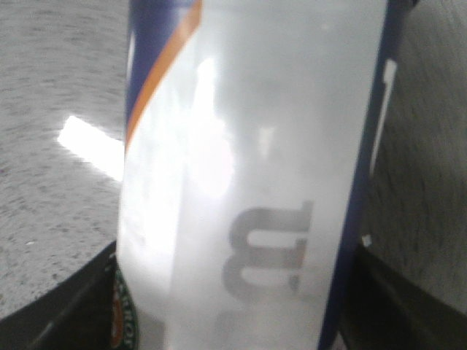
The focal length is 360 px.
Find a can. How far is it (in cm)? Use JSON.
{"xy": [257, 98], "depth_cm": 7.2}
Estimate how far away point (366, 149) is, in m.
0.079
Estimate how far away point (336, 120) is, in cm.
7.5
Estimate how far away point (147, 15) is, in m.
0.074
